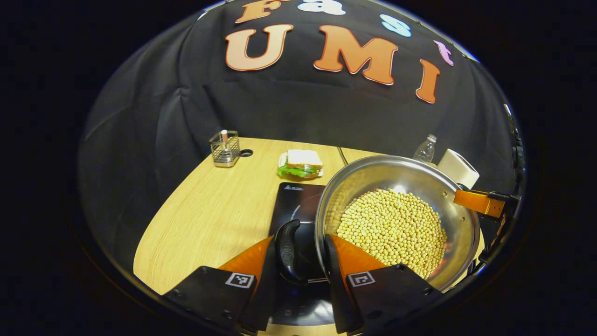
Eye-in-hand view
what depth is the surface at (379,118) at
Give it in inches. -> 22.6 in
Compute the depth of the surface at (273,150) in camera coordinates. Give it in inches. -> 23.5 in
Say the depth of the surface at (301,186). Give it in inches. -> 13.9 in
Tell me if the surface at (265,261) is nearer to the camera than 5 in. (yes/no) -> Yes
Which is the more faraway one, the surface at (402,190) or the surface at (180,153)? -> The surface at (180,153)
